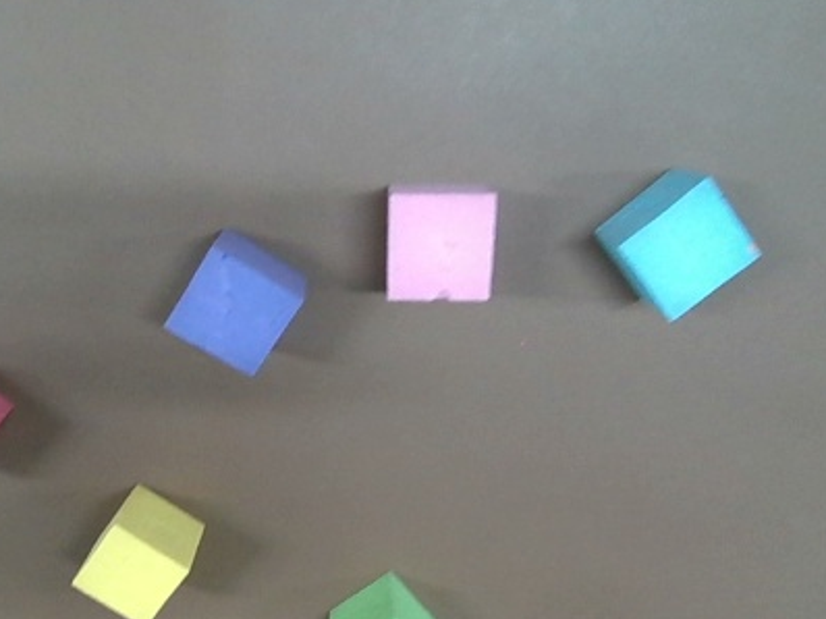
nearer to lens (the yellow block at x=140, y=559 / the light blue block at x=679, y=241):
the light blue block
estimated width of the yellow block at x=140, y=559:
62 millimeters
